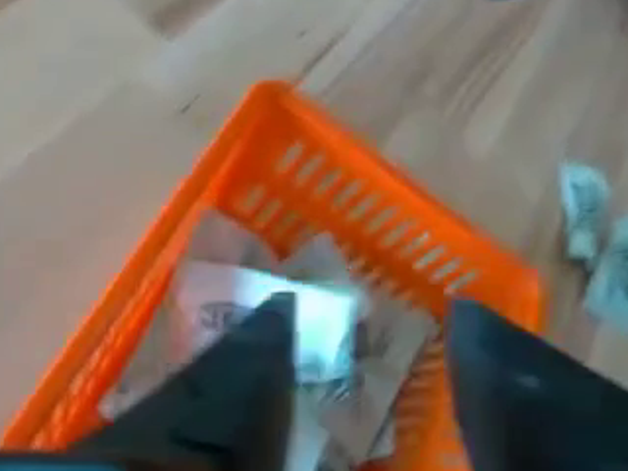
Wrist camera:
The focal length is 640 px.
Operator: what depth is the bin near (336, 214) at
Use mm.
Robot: Roughly 206 mm.
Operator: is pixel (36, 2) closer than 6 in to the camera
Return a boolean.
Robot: False
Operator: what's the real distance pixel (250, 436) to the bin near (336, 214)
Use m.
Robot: About 0.141 m, straight-line.
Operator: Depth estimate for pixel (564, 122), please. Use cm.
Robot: It's 34.0 cm away.
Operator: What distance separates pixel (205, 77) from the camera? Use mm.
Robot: It's 241 mm away.
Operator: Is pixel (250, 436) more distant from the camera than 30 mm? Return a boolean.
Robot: True
